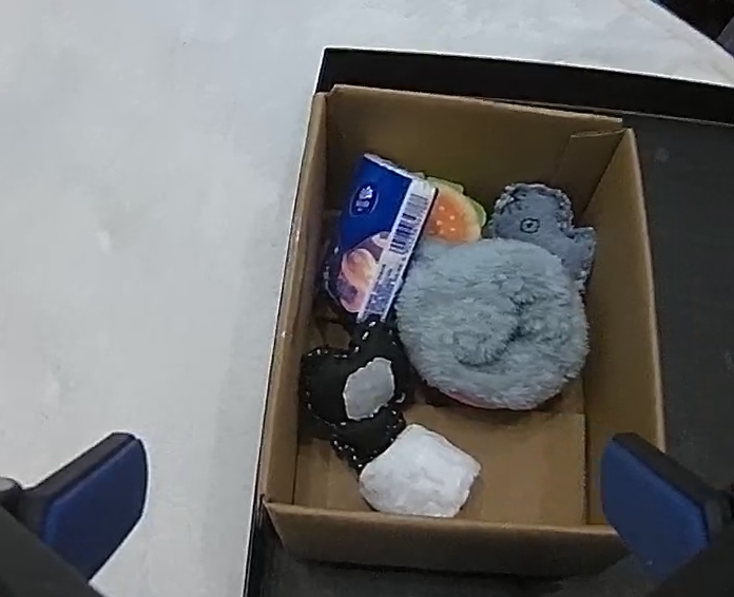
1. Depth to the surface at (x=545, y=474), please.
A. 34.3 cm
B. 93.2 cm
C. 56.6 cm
A
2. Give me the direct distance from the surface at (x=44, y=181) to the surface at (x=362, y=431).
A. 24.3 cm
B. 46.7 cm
A
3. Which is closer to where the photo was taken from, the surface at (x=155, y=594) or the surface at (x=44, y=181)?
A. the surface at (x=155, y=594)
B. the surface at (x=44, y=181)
A
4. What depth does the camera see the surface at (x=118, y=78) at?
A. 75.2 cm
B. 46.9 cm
B
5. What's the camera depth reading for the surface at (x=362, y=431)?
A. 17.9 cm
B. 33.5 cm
B
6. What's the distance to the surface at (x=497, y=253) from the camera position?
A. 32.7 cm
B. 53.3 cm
A
